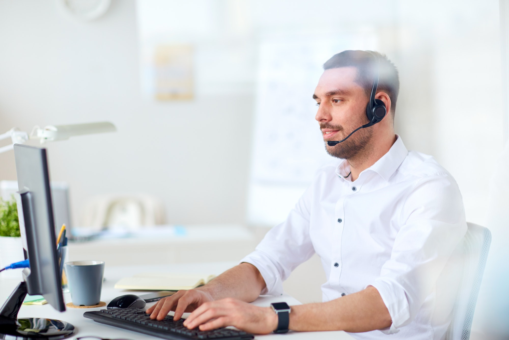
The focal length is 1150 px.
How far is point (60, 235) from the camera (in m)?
2.158
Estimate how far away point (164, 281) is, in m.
2.225
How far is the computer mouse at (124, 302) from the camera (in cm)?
205.0
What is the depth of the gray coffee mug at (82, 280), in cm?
207.7
